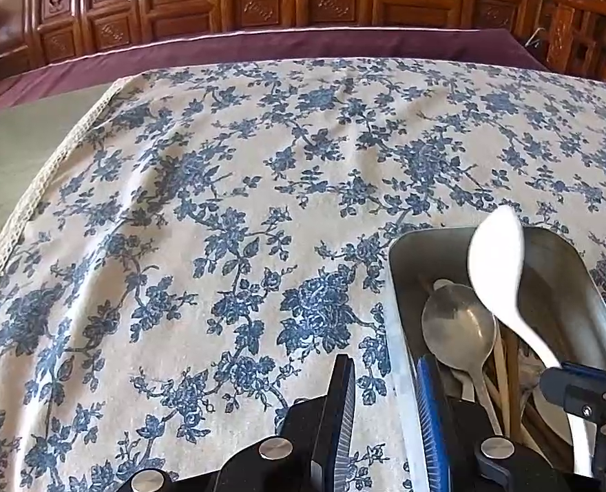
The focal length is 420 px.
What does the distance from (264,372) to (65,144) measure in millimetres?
412

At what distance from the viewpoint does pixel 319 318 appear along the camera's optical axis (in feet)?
0.88

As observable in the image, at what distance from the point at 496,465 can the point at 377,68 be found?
58.4cm

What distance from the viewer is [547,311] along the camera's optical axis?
0.827 feet

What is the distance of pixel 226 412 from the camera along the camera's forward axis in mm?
228

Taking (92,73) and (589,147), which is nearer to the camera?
(589,147)

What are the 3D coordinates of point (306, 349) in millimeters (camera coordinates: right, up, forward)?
(1, -62, 252)

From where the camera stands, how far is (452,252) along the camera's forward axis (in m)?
0.25

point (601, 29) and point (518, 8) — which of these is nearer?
point (601, 29)

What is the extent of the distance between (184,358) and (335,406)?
7.11 inches

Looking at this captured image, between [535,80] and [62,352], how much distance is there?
687mm

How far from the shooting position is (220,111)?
1.601ft

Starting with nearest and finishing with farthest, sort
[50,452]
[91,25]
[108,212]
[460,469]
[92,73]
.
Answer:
[460,469], [50,452], [108,212], [92,73], [91,25]

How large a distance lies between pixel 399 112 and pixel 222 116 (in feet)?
0.67

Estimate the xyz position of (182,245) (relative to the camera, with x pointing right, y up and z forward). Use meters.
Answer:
(-0.096, 0.001, 0.328)

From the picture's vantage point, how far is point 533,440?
188mm

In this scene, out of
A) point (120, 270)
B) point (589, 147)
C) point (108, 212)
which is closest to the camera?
point (120, 270)

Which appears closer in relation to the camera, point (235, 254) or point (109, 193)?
point (235, 254)

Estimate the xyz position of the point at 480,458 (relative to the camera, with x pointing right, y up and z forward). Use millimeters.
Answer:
(34, -43, 72)

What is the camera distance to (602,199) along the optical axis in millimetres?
336

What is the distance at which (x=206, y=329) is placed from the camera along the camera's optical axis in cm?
27.0

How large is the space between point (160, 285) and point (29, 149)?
0.37 meters

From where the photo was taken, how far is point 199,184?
0.39 m
